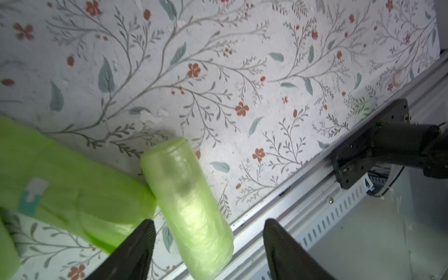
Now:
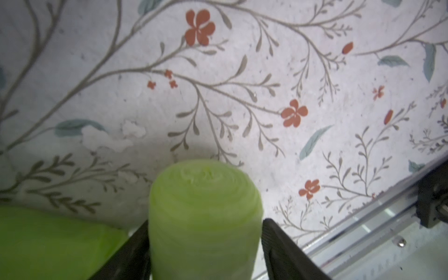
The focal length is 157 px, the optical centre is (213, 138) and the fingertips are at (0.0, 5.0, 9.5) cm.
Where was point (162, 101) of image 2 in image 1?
[177, 100]
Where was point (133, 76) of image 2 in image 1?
[165, 89]
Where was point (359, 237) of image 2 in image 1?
[301, 195]
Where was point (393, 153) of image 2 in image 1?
[305, 135]
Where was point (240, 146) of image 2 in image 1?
[215, 125]
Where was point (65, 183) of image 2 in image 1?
[128, 139]
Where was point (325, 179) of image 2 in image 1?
[267, 148]
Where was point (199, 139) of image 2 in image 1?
[194, 120]
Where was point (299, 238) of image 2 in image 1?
[258, 190]
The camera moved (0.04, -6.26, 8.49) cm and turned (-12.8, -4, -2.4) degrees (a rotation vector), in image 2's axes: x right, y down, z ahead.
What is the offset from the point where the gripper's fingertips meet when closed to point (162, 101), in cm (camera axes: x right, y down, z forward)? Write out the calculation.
In image 1: (177, 100)
Lens distortion: small, but non-square pixels can throw off triangulation
Estimated depth ≈ 8.1 cm
Right of the camera = (x − centre x) × depth ÷ focal length = (162 − 213) × 8.1 ÷ 157 = -2.6 cm
Down from the camera = (y − centre y) × depth ÷ focal length = (101 − 138) × 8.1 ÷ 157 = -1.9 cm
From the fingertips = (right, down, depth) − fingertips = (-2.6, -1.9, 8.1) − (0.0, 5.0, 9.5) = (-2.6, -6.9, -1.4) cm
Between the fingers? no
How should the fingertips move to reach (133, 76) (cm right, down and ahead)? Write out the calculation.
In image 1: (165, 89)
Lens distortion: small
Without the rotation = (165, 89) rotated by (12.8, 4, 2.4) degrees = (176, 46)
Parallax in x = 176 − 133 = 43 px
Pixels from centre = 176 − 213 = -37 px
Depth = (focal length × move right − pixels from centre × move ahead) ÷ parallax = (157 × 0.04 − (-37) × 8.49) ÷ 43 = (6.28 − (-314.13)) ÷ 43 = 320.41 ÷ 43 = 7.5 cm
Right of the camera ≈ -3.7 cm
Down from the camera ≈ -2.8 cm
From the fingertips = (right, down, depth) − fingertips = (-3.7, -2.8, 7.5) − (0.0, 5.0, 9.5) = (-3.7, -7.8, -2.0) cm
Between the fingers? no
